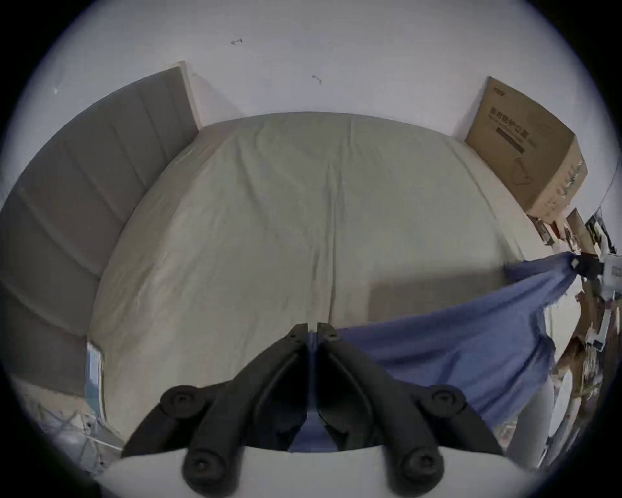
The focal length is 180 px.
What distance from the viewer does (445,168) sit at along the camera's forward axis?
48.1 centimetres

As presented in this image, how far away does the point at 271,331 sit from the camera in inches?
9.12

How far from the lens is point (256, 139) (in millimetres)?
530

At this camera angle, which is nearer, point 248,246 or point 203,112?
point 248,246

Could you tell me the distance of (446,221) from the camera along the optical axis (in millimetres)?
345

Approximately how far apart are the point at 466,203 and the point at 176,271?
27.89 inches

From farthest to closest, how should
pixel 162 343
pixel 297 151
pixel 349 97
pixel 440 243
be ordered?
pixel 349 97
pixel 297 151
pixel 440 243
pixel 162 343

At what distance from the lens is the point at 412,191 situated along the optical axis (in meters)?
0.392

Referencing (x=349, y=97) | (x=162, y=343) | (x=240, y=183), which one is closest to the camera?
(x=162, y=343)

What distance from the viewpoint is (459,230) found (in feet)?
1.099

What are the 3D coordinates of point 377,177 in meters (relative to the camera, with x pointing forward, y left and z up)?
(0.413, -0.163, 0.177)

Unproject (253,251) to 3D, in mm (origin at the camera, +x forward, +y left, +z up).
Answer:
(298, 97, -3)

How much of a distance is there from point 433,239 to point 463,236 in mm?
100

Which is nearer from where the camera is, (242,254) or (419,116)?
(242,254)

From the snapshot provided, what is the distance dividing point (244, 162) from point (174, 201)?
21.6cm

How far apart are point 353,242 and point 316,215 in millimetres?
85

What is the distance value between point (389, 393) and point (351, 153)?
1.784ft

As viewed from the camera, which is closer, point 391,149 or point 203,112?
point 391,149

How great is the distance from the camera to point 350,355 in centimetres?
7.3

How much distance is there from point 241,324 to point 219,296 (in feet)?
0.192

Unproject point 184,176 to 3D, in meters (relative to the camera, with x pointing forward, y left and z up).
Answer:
(0.436, 0.379, 0.219)

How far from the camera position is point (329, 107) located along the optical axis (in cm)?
69.7

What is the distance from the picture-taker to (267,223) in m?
0.329
